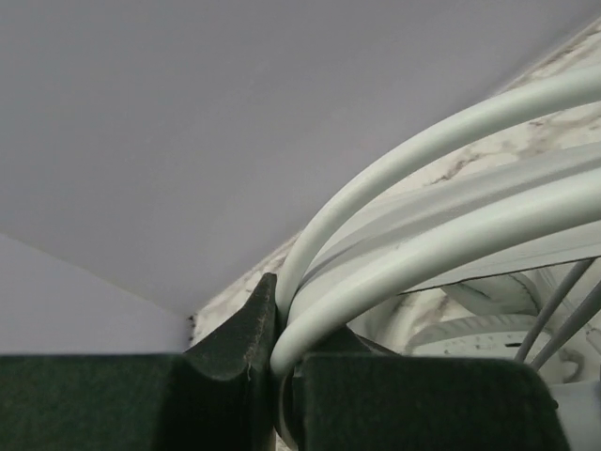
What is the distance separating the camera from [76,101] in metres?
0.539

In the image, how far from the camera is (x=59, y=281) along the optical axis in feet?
2.298

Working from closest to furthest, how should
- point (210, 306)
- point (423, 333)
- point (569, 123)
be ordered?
point (423, 333) → point (569, 123) → point (210, 306)

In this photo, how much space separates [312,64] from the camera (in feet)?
1.676

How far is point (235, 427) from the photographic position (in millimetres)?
53

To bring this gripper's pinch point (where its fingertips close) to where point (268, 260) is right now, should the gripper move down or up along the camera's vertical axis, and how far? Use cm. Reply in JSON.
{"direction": "down", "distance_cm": 4.2}

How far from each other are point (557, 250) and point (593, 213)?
19 mm

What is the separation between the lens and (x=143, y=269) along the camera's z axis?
76.2 centimetres

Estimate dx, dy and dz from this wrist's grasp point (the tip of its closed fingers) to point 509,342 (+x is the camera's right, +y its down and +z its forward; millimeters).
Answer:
(142, 57, 115)

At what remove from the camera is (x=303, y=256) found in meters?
0.101

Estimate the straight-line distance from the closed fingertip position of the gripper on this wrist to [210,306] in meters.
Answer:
0.668

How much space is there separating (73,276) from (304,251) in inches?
29.39

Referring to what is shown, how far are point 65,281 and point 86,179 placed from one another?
0.203m

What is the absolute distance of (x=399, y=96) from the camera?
540 millimetres

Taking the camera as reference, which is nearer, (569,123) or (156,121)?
(569,123)

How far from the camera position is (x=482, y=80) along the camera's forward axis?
1.722 feet

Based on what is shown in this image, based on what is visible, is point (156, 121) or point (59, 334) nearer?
point (156, 121)

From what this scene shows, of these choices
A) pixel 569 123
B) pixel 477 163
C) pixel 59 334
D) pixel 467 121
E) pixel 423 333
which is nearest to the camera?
pixel 467 121

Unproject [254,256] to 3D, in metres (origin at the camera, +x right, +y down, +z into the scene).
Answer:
(-0.084, 0.056, 0.742)

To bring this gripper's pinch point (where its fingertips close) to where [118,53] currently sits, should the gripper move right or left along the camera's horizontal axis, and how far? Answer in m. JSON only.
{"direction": "left", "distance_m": 0.217}

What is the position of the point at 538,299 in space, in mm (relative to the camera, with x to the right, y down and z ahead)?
(169, 52, 282)

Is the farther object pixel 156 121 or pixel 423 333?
pixel 156 121

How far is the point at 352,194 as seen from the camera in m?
0.094

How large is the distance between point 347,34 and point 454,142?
0.459 m

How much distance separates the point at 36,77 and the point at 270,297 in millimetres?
555

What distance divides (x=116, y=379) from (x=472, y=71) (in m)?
0.580

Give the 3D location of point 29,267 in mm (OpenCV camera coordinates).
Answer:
(-447, 69, 677)
